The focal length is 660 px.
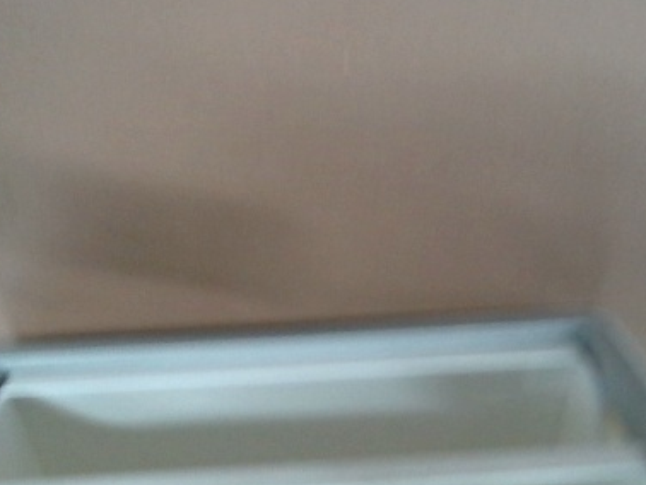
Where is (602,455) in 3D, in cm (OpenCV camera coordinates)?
(9.7, 7.4, 22.2)

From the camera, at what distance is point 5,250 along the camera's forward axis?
0.277 metres

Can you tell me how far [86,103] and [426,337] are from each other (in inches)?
6.44

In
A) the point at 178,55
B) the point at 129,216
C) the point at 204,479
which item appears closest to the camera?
the point at 204,479

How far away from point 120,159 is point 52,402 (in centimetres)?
10.9

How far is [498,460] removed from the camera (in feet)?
0.732

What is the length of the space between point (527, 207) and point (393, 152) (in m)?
0.060

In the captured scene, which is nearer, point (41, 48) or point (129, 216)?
point (41, 48)

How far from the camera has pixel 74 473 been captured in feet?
0.958

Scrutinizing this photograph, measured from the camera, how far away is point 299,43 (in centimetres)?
24.0

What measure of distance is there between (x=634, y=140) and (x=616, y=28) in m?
0.045

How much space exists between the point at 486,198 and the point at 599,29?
7.3 cm

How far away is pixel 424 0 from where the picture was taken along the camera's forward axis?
233mm

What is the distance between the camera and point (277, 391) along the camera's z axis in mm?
286

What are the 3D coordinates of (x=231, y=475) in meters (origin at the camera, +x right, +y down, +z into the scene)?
(-0.031, 0.080, 0.223)

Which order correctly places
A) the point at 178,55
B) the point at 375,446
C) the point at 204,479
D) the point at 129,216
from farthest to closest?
the point at 375,446, the point at 129,216, the point at 178,55, the point at 204,479

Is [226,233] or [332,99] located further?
[226,233]

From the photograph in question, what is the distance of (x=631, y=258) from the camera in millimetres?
282

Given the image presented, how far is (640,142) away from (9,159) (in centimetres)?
24.4

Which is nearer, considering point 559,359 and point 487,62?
point 487,62

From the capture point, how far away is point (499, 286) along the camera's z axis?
0.942 feet

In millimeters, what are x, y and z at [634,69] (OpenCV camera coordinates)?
(114, -63, 244)

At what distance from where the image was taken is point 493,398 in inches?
11.36
